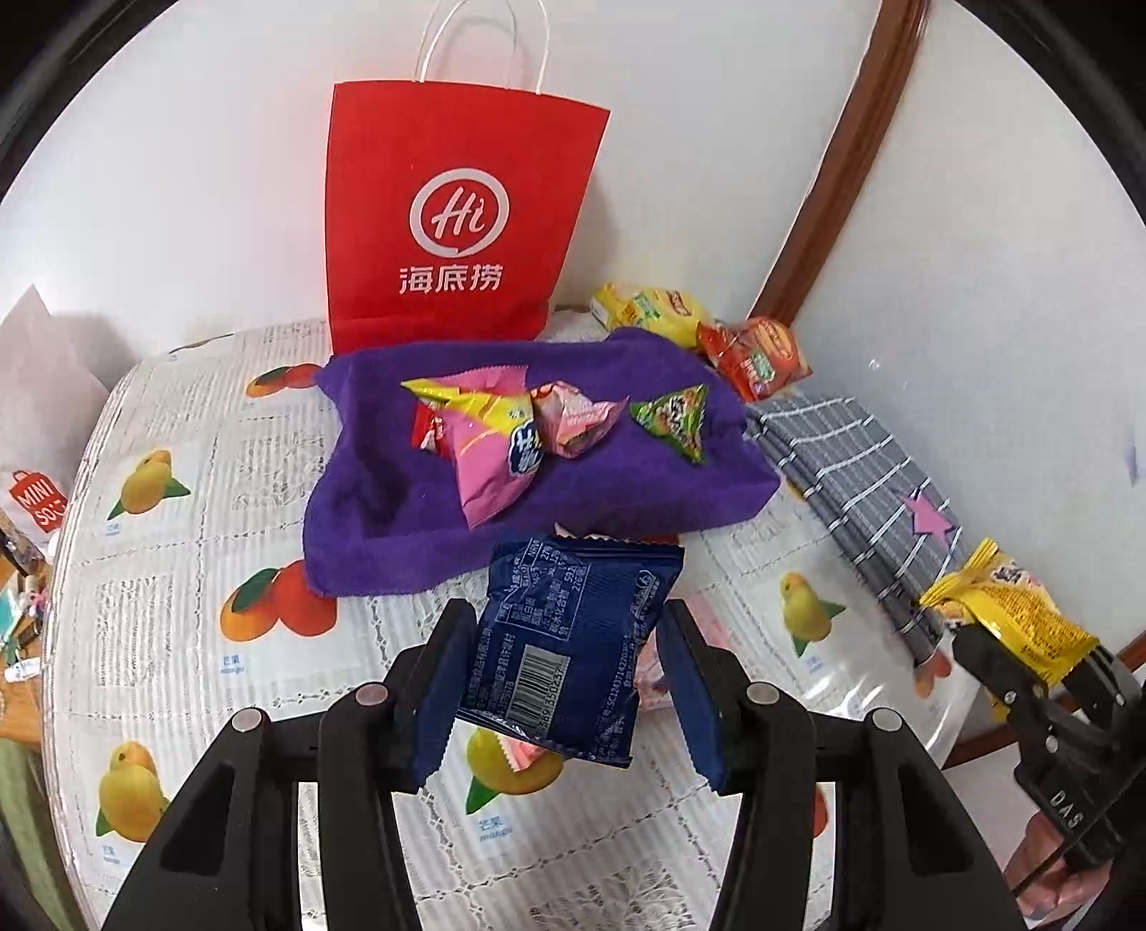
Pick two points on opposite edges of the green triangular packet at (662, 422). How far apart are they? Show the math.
Physical size ~ 6.4 cm
Edge pixels: (635, 421), (705, 424)
Size in the image = sqrt((705 - 635)**2 + (424 - 421)**2) = 70 px
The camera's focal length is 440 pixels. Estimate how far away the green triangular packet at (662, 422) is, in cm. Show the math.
Distance = focal length * physical size / size in the image = 440 * 6.4 / 70 = 40.2 cm
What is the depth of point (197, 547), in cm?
22.3
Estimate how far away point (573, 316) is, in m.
0.548
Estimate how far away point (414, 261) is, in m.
0.326
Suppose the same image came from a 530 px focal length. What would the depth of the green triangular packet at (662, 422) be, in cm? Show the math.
Distance = focal length * physical size / size in the image = 530 * 6.4 / 70 = 48.5 cm
